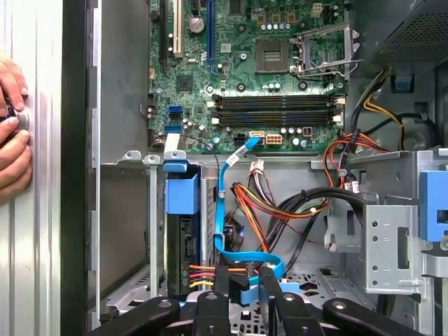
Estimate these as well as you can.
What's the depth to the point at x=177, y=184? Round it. The estimated depth of the point at x=177, y=184 from the camera is 8 inches.
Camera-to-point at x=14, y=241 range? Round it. The point at x=14, y=241 is at a depth of 15 inches.
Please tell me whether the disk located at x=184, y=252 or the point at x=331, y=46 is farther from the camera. In terms of distance to the camera, between the disk located at x=184, y=252 and the point at x=331, y=46 the larger belongs to the point at x=331, y=46.
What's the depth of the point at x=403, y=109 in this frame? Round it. From the viewpoint of this photo, the point at x=403, y=109 is 13 inches away.
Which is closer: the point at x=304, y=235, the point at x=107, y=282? For the point at x=304, y=235 versus the point at x=107, y=282, closer to the camera is the point at x=107, y=282.
